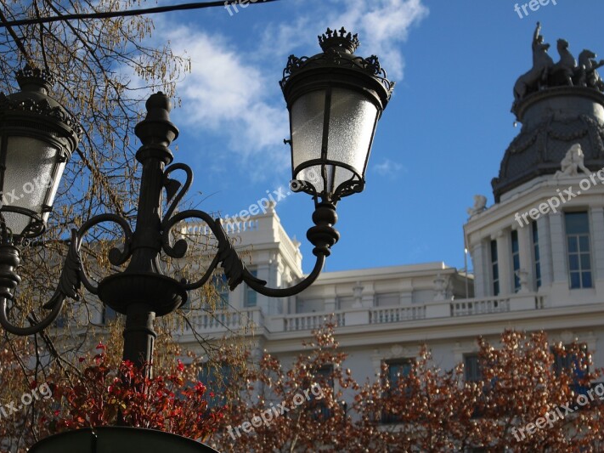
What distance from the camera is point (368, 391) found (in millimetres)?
32075

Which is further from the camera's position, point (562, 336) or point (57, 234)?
point (562, 336)

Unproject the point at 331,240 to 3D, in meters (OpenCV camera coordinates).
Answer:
(0.17, 0.08, 6.69)

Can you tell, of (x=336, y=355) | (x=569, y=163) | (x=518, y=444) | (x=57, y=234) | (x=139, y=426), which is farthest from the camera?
(x=569, y=163)

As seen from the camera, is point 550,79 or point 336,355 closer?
point 336,355

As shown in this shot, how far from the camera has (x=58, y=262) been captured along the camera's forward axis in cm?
1188

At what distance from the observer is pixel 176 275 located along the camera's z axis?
503 inches

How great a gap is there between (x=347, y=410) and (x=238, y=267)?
91.6 ft

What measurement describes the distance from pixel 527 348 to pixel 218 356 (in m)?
21.8

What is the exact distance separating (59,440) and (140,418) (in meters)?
1.03

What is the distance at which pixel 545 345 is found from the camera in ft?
105

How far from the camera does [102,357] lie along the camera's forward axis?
6.90 metres

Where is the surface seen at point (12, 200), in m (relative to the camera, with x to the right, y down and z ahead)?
(-1.78, -0.16, 7.38)

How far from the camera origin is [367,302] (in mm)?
45643

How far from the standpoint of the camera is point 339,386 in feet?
119

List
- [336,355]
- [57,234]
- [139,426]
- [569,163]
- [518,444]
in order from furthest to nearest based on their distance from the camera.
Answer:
[569,163]
[336,355]
[518,444]
[57,234]
[139,426]

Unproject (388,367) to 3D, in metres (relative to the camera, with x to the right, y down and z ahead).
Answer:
(2.65, 4.32, 36.92)

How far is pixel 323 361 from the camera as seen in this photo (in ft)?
107

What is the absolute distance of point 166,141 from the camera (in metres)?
7.37

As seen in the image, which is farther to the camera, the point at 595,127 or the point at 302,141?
the point at 595,127

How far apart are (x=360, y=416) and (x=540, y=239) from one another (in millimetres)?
11092

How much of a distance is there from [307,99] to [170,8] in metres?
1.51

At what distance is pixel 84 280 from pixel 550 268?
3481 centimetres
